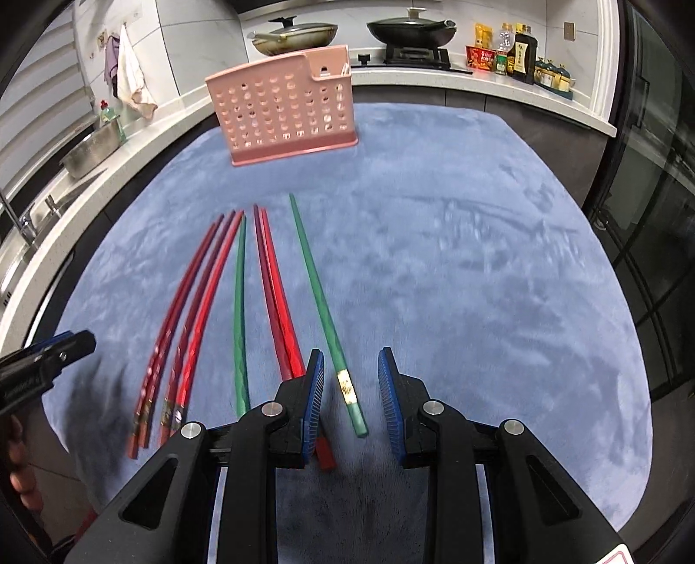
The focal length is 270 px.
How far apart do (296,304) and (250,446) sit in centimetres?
13.3

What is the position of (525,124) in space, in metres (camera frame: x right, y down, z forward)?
(0.527, -0.502, 0.559)

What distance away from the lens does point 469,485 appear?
0.154 feet

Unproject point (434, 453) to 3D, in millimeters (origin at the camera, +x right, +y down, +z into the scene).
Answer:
(24, 47, 65)

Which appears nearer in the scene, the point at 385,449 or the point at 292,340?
the point at 385,449

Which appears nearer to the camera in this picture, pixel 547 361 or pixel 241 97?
pixel 547 361

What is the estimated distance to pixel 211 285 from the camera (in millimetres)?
204

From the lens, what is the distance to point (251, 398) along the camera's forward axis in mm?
151

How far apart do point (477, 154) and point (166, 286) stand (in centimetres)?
40.3

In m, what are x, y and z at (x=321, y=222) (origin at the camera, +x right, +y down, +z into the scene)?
(-0.025, -0.063, 0.239)

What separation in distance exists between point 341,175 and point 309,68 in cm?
14.5

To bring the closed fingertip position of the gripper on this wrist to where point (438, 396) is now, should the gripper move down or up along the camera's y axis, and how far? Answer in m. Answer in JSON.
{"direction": "down", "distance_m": 0.024}

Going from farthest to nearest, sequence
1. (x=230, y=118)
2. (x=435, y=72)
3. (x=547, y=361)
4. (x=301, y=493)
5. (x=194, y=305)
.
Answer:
(x=435, y=72), (x=230, y=118), (x=194, y=305), (x=547, y=361), (x=301, y=493)

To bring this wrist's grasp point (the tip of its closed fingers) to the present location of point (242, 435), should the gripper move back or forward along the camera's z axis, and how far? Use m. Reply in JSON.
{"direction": "back", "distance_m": 0.064}

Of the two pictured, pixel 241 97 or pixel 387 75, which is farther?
pixel 387 75

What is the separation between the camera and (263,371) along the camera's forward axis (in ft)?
0.531

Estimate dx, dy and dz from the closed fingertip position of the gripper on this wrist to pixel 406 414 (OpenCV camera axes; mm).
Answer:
(17, 3, -50)

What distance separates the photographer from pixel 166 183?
1.177 ft

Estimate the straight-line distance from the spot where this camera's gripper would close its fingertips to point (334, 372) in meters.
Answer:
0.033

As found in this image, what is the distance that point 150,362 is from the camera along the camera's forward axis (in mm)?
168

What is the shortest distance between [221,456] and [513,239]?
0.829 ft

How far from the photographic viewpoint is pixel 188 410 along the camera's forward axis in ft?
0.485

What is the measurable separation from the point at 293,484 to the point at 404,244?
18.8 centimetres

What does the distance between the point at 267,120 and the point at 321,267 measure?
23.4 cm

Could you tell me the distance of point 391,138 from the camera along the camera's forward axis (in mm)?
339

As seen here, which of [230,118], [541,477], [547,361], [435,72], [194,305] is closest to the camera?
[541,477]

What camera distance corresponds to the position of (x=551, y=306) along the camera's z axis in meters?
0.164
